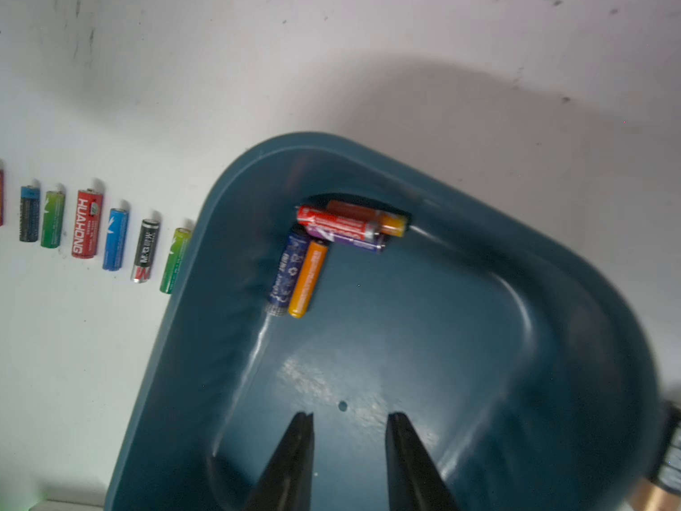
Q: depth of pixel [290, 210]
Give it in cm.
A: Depth: 16.1 cm.
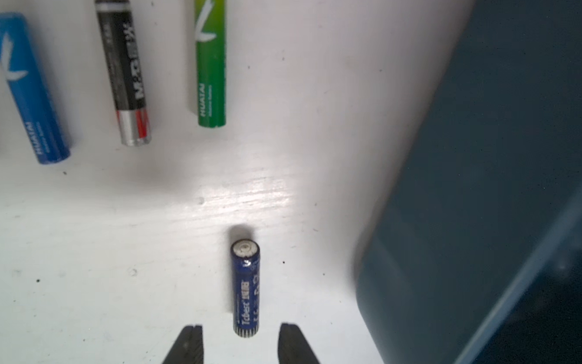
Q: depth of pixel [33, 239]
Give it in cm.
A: Depth: 10.4 cm.
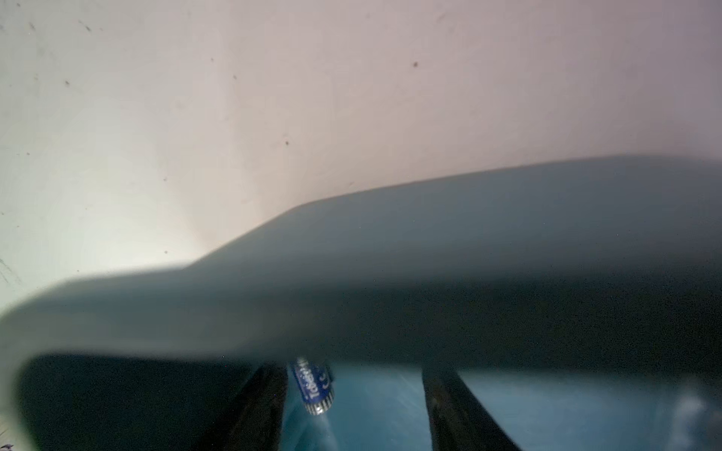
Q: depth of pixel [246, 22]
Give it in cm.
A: Depth: 7.0 cm.
